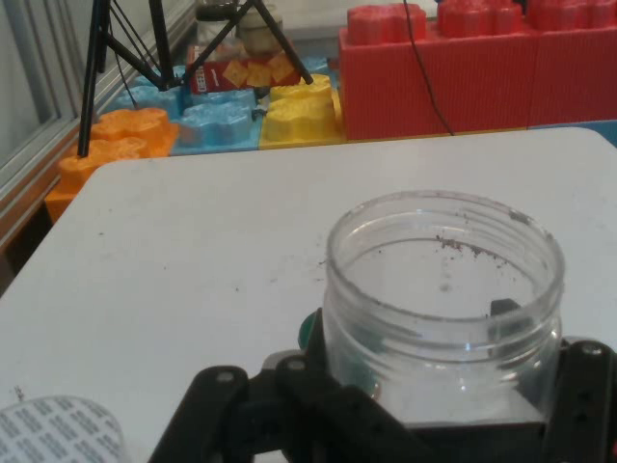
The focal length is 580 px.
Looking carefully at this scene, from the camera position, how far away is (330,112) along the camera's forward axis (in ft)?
3.126

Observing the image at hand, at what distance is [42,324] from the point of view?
1.422ft

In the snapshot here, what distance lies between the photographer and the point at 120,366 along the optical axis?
15.36 inches

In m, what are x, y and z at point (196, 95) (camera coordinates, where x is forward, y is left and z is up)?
(1.063, 0.209, 0.246)

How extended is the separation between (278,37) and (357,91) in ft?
0.743

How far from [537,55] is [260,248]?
1.992ft

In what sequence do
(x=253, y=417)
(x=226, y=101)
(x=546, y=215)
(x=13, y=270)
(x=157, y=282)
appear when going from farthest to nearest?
1. (x=226, y=101)
2. (x=13, y=270)
3. (x=546, y=215)
4. (x=157, y=282)
5. (x=253, y=417)

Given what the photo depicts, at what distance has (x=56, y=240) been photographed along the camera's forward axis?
538 mm

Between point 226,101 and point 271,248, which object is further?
point 226,101

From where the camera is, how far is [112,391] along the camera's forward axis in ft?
1.217

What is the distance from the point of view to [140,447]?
0.333 metres

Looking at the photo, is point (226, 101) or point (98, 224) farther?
point (226, 101)

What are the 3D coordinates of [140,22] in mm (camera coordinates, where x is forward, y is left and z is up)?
(1506, 438, 532)

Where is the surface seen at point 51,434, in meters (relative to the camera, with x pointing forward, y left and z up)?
(0.197, 0.087, -0.068)

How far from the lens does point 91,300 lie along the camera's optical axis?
1.496 ft

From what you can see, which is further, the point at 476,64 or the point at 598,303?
the point at 476,64

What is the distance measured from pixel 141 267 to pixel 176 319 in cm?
8.3

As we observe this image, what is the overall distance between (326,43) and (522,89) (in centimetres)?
52.4

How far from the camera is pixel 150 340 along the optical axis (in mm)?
410

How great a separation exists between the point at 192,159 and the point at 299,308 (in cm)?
31.2

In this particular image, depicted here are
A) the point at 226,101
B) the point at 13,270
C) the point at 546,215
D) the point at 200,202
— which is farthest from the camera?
the point at 226,101

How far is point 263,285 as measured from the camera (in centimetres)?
45.7

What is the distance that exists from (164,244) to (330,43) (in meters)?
0.900
